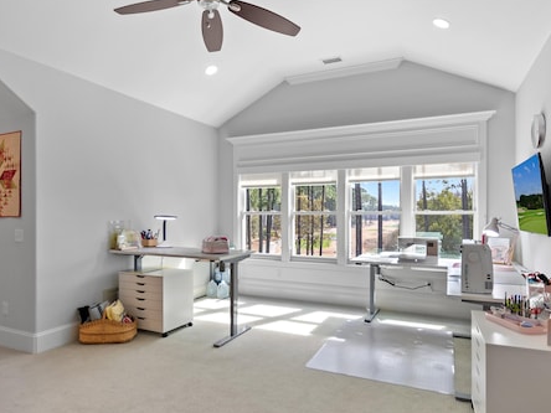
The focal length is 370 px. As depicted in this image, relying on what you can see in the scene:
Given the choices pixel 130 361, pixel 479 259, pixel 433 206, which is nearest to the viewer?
pixel 479 259

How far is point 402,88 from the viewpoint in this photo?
15.5ft

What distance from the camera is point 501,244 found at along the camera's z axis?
3729 mm

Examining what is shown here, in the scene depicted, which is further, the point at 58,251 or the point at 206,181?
the point at 206,181

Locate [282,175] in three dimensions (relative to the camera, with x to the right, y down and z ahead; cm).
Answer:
(11, -46, 557)

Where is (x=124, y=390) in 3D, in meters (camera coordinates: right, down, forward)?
(-1.08, 1.32, 2.59)

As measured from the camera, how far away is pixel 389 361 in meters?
3.07

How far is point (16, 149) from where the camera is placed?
3511 mm

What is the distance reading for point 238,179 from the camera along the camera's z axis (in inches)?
230

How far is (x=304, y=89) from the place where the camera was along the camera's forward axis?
211 inches

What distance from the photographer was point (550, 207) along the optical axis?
268 centimetres

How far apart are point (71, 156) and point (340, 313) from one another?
3523 mm

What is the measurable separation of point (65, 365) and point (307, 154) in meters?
3.79

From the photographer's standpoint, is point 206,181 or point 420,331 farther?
point 206,181

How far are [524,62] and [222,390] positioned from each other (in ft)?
12.7

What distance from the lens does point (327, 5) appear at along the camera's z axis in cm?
346

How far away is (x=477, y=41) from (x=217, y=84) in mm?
2981

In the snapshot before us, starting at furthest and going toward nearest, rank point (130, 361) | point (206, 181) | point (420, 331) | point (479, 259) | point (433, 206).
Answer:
point (206, 181) → point (433, 206) → point (420, 331) → point (130, 361) → point (479, 259)

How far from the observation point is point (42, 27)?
3154 mm

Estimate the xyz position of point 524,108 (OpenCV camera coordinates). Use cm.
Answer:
(251, -98, 370)

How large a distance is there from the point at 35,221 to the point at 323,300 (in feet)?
11.7

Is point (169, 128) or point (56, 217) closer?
point (56, 217)

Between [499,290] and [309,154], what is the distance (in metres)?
3.26
